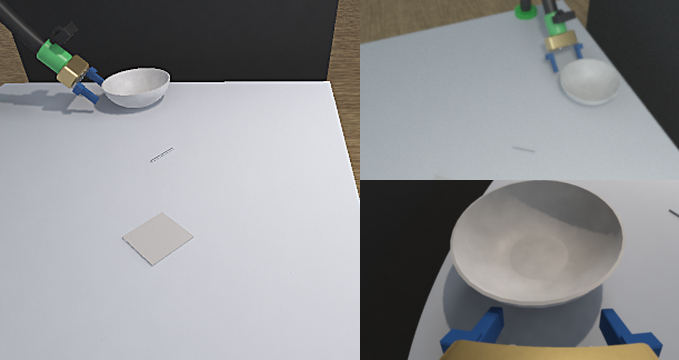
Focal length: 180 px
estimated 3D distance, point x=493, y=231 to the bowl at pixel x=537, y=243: 0.059 m
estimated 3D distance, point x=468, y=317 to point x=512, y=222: 0.133 m
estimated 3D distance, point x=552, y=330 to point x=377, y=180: 0.334 m
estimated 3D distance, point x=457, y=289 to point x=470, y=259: 0.046 m
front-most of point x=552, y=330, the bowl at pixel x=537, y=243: Point x=552, y=330
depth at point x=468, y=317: 0.189 m
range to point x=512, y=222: 0.241 m
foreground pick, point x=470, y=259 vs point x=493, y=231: Point x=470, y=259
